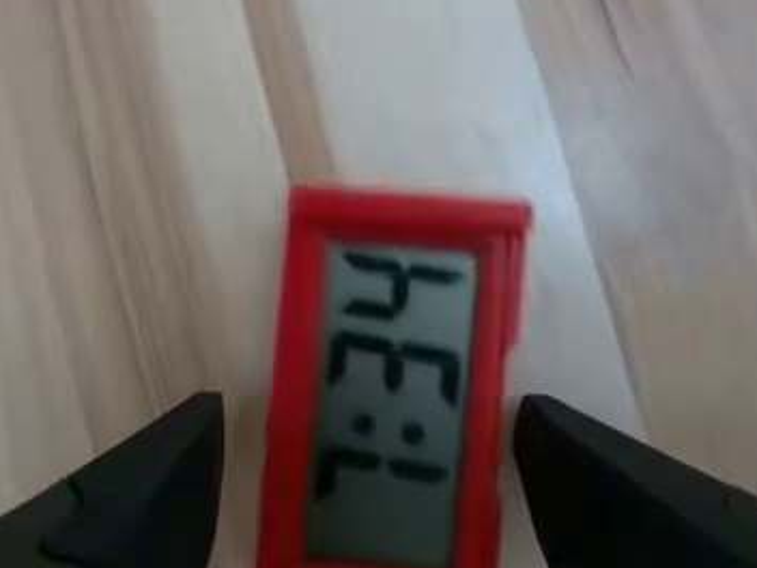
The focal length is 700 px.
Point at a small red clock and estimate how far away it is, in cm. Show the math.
Pixel: (396, 409)
Opposite edges: (269, 403), (503, 423)
Apparent size = sqrt((503 - 269)^2 + (423 - 403)^2) = 235 px
Actual size ≈ 3.3 cm
Depth = focal length * actual size / apparent size = 700 * 3.3 / 235 = 9.8 cm
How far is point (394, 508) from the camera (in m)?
0.10
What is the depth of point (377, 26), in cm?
10.5
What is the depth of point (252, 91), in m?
0.11
